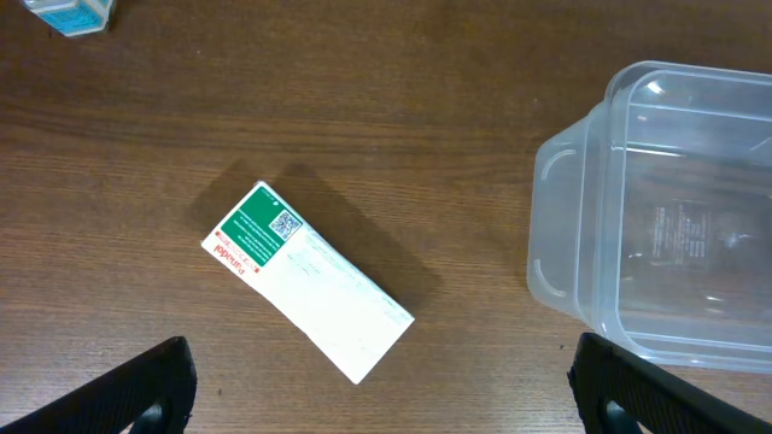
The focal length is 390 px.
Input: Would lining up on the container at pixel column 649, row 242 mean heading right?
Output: yes
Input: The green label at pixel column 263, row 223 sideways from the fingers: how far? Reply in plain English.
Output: The horizontal offset in the image from the tool tip to the green label at pixel column 263, row 223 is 70 millimeters to the left.
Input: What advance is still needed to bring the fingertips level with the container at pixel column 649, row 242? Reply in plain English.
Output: The axial distance from the jaws to the container at pixel column 649, row 242 is 165 millimeters.
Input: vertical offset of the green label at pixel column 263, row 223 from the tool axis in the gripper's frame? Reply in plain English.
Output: In the end effector's frame, the vertical correction needed to align with the green label at pixel column 263, row 223 is 29 millimeters down.
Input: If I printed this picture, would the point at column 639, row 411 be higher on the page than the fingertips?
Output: No.
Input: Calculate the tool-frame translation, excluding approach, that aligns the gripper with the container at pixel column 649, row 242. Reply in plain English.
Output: The alignment correction needed for the container at pixel column 649, row 242 in the tool frame is 183 millimeters to the right and 63 millimeters down.
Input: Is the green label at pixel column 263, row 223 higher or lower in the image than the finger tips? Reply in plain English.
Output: In the image, the green label at pixel column 263, row 223 appears higher than the finger tips.
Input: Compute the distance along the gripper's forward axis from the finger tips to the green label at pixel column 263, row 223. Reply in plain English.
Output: Only counting the approach direction, the green label at pixel column 263, row 223 is forward of the fingertip plane by 128 millimeters.
